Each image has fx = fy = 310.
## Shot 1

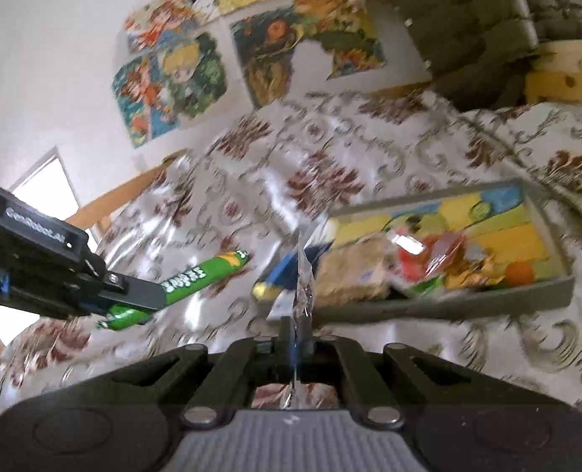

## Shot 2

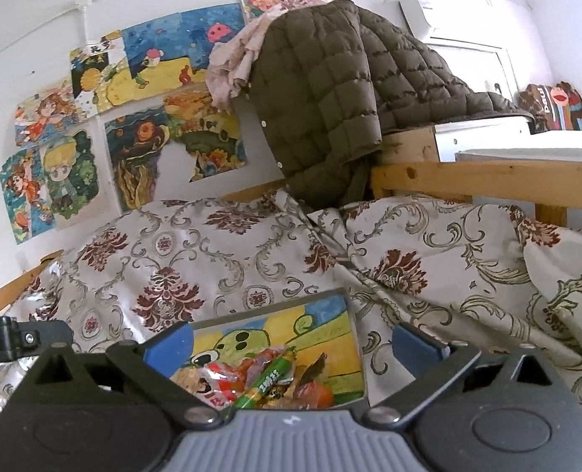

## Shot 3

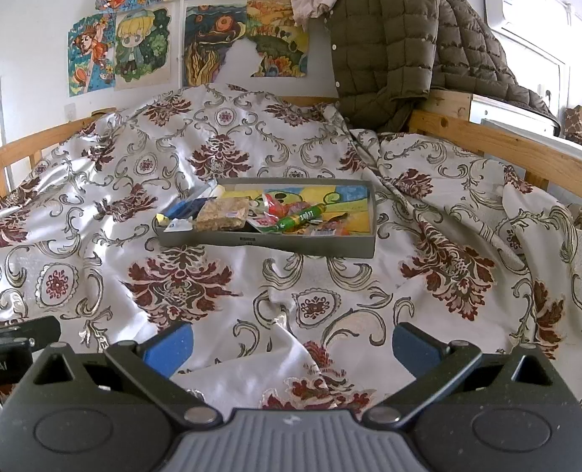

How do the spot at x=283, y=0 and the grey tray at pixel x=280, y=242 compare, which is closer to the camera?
the grey tray at pixel x=280, y=242
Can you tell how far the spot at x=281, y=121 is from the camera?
859 mm
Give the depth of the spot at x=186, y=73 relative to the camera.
1133 mm
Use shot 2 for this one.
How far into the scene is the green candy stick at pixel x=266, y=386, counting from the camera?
317 mm
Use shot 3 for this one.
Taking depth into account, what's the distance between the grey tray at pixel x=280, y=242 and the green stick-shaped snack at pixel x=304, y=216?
67 mm
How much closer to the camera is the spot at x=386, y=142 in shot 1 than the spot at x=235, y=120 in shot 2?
516 mm
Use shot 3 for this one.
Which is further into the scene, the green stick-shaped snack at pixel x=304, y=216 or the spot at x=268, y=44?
the spot at x=268, y=44
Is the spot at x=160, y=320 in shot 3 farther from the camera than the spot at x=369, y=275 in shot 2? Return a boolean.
false
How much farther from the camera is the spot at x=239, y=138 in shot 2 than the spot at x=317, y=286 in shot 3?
771 mm
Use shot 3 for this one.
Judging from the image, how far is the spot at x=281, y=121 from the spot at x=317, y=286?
610 mm
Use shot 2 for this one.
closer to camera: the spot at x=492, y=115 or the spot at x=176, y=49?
the spot at x=492, y=115
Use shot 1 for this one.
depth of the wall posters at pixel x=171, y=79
1080 mm
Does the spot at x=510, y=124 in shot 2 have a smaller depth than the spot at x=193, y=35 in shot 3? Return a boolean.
true
